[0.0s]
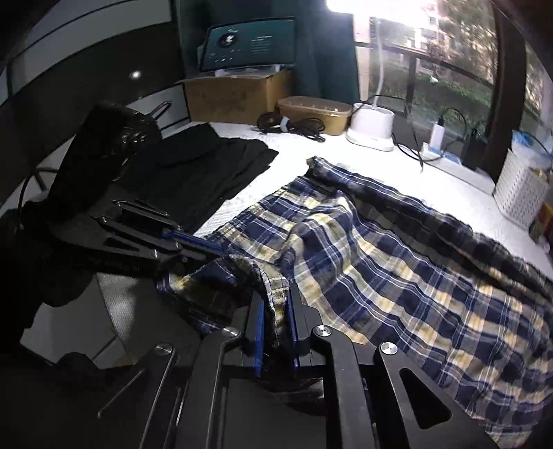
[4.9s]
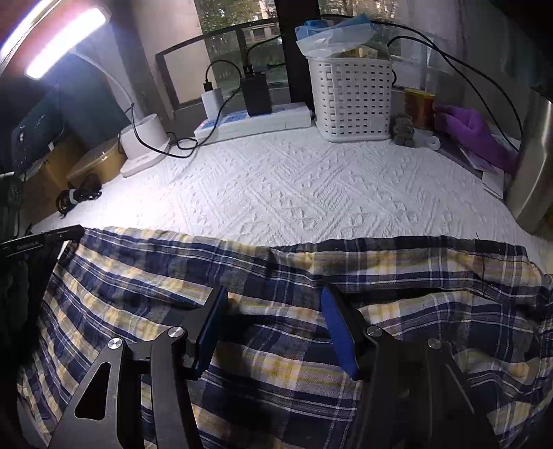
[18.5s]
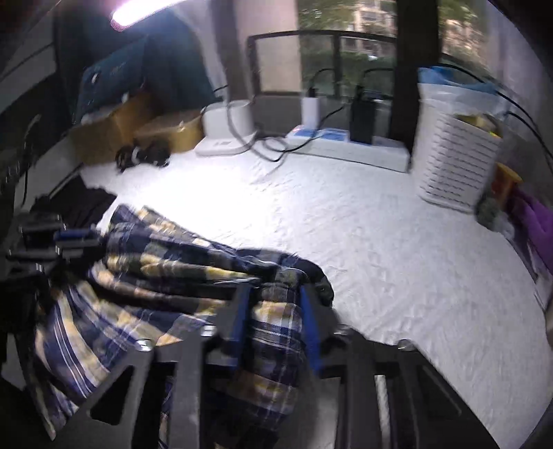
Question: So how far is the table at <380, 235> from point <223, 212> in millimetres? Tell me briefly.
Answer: 168 millimetres or so.

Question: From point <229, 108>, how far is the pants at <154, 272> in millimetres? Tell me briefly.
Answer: About 309 millimetres.

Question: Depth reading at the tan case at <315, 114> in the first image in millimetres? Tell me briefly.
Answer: Somewhere near 387 millimetres.

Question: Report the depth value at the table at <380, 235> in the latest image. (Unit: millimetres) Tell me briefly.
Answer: Depth: 192 millimetres.

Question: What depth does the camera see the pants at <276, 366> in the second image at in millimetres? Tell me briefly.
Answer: Roughly 91 millimetres from the viewpoint.

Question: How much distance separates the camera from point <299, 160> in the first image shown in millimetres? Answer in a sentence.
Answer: I'd say 336 millimetres.

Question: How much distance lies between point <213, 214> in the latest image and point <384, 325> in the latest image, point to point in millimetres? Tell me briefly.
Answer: Straight line: 201 millimetres.

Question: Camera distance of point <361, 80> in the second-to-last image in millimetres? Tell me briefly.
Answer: 184 millimetres, roughly.

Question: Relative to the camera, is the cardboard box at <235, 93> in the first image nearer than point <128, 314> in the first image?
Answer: No.

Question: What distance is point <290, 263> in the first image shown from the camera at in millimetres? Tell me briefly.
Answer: Maybe 152 millimetres.

